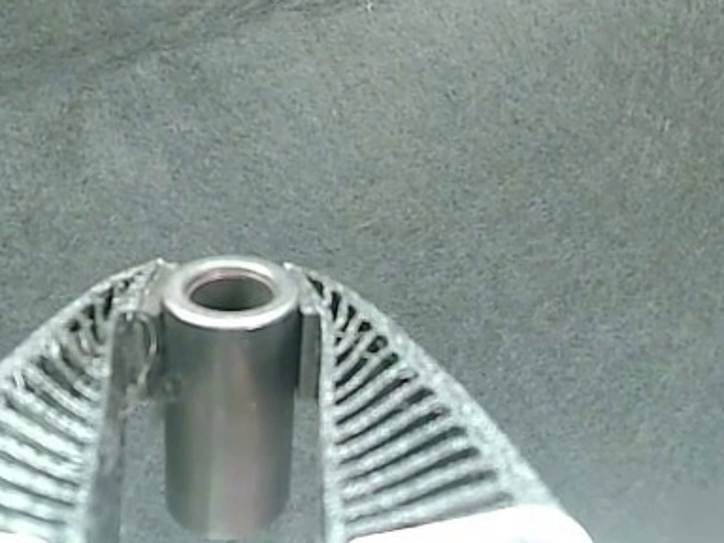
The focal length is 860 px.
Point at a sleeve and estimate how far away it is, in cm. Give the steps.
Pixel: (229, 410)
Edge pixels: (209, 536), (236, 256)
Size in pixels = √((236 - 209)² + (536 - 256)²) = 281 px
Actual size ≈ 4.3 cm
Distance = focal length × actual size / size in pixels = 860 × 4.3 / 281 = 13.2 cm
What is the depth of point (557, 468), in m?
0.217
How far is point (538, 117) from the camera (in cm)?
26.3
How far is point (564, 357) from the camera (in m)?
0.230
